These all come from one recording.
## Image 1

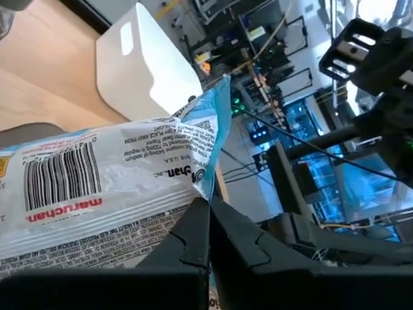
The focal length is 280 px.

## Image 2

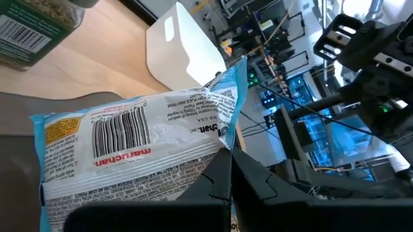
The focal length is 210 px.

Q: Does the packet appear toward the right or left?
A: Left.
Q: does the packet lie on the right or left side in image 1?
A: Left.
